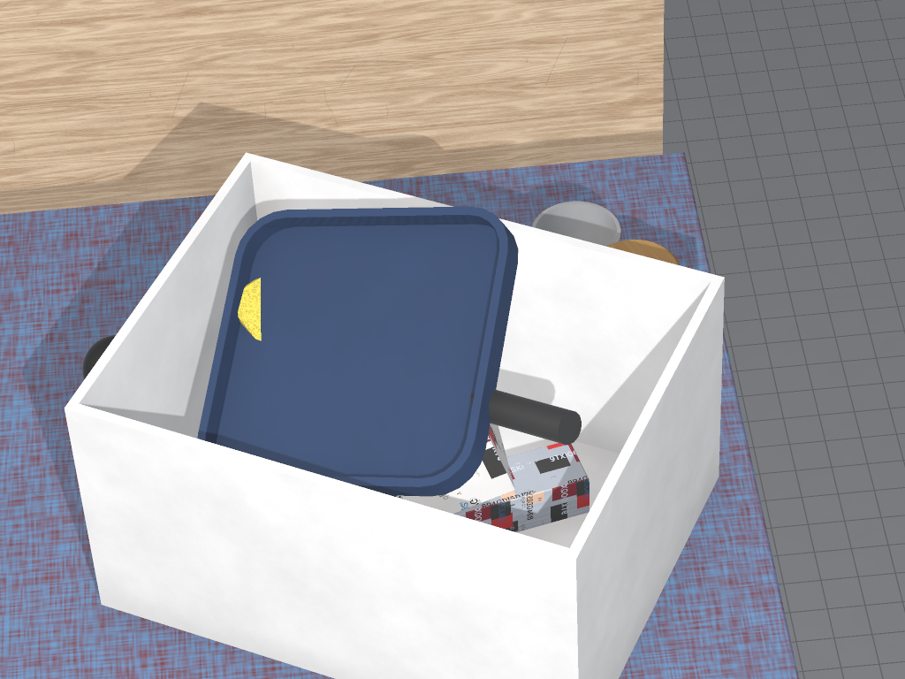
1. How far off is the surface at (330, 49) from whoever took this picture, in feet?
9.4
2. Has the tray seen at (366, 345) got more than 20 ft of space between it and the camera?
no
3. Camera-to-surface at (292, 441) range, in feet?
7.5
4. Find the distance between the surface at (130, 551) and the camera. Answer in feet.
7.6
